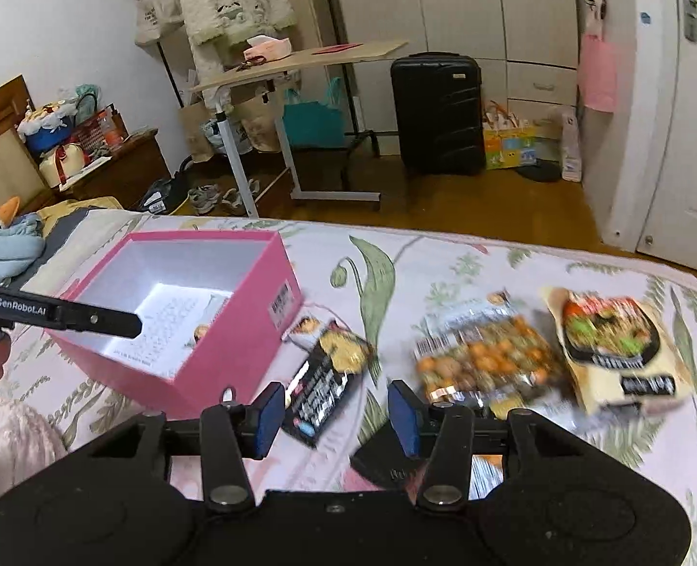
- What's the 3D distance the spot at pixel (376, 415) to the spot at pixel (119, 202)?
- Estimated: 49.6 inches.
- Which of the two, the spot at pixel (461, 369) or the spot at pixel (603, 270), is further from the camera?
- That's the spot at pixel (603, 270).
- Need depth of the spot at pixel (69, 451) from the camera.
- The spot at pixel (69, 451) sits about 12.9 inches away.
